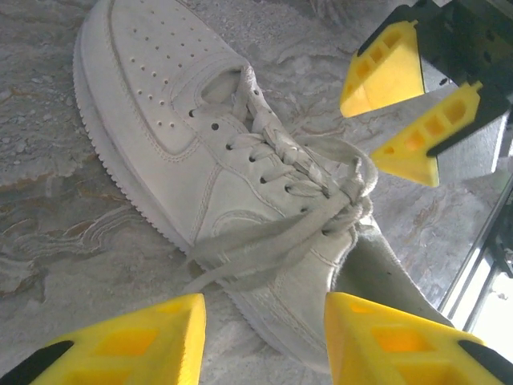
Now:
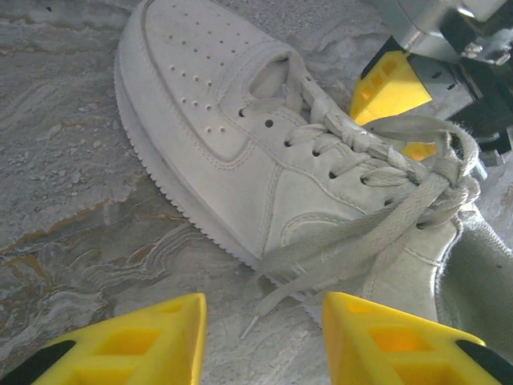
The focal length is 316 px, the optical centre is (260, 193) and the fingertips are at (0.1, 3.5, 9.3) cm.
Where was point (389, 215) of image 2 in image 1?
[300, 220]
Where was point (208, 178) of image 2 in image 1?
[154, 167]
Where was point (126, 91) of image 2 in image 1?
[84, 71]
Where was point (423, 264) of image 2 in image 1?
[323, 264]
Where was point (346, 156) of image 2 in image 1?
[276, 166]
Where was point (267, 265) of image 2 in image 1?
[197, 252]
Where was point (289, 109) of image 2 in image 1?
[234, 117]
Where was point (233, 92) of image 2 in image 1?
[186, 93]
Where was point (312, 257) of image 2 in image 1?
[236, 248]
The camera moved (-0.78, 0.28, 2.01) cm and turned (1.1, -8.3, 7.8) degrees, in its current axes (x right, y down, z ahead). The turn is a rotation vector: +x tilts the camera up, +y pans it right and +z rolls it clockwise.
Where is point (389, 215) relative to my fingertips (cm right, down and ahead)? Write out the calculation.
Match in image 1: (300, 220)
Lens distortion: small
With the camera's turn undone = (300, 220) rotated by (-1.1, 8.3, -7.8) degrees = (352, 218)
Parallax in x = 352 - 389 = -37 px
Pixels from centre = 352 - 260 = 92 px
Depth = (focal length · move right - pixels from centre · move ahead) / parallax = (316 · (-0.78) - 92 · 2.01) / (-37) = (-246.48 - 184.92) / (-37) = -431.4 / (-37) = 11.7 cm
Right of the camera = (x - centre x) · depth / focal length = (389 - 260) · 11.7 / 316 = 4.8 cm
Down from the camera = (y - centre y) · depth / focal length = (215 - 193) · 11.7 / 316 = 0.8 cm
Offset = (right, down, depth) - fingertips = (4.8, 0.8, 11.7) - (0.1, 3.5, 9.3) = (4.7, -2.7, 2.4) cm
Would the fingertips close on that exact spot? no
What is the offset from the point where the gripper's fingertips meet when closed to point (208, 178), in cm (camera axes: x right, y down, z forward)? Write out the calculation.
Match in image 1: (154, 167)
Lens distortion: small
With the camera's turn undone = (154, 167) rotated by (-1.1, 8.3, -7.8) degrees = (201, 185)
Parallax in x = 201 - 208 = -7 px, too small to triangulate
Estimated depth ≈ 15.9 cm
Right of the camera = (x - centre x) · depth / focal length = (208 - 260) · 15.9 / 316 = -2.6 cm
Down from the camera = (y - centre y) · depth / focal length = (178 - 193) · 15.9 / 316 = -0.8 cm
Offset = (right, down, depth) - fingertips = (-2.6, -0.8, 15.9) - (0.1, 3.5, 9.3) = (-2.7, -4.3, 6.6) cm
Would the fingertips close on that exact spot? no
